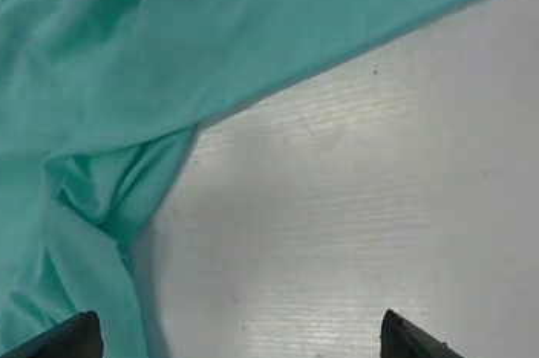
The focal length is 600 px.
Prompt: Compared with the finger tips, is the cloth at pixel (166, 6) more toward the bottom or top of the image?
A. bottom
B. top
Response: B

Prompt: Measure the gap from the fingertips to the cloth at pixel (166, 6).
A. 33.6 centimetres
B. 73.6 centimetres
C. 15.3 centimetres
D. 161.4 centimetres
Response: A

